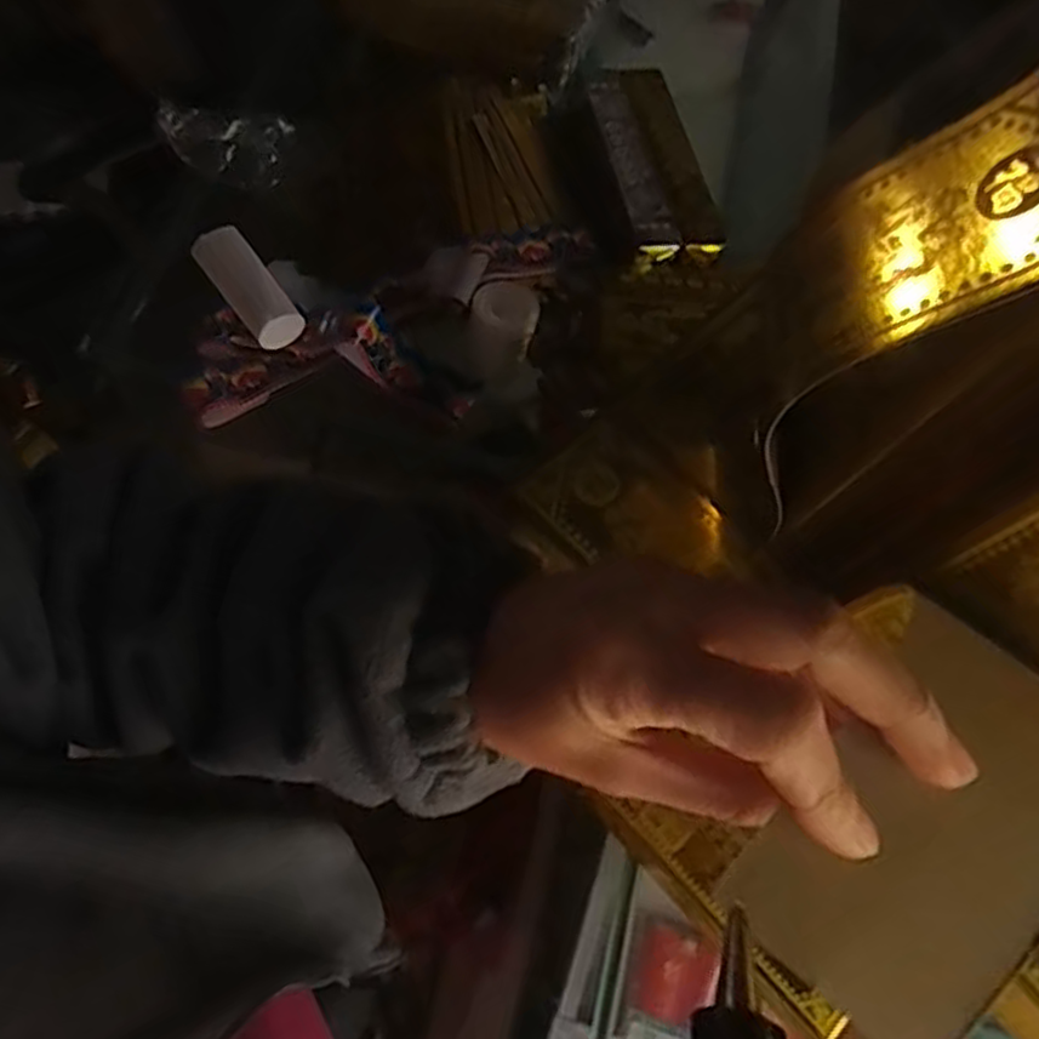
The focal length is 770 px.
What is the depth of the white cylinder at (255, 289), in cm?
65.2
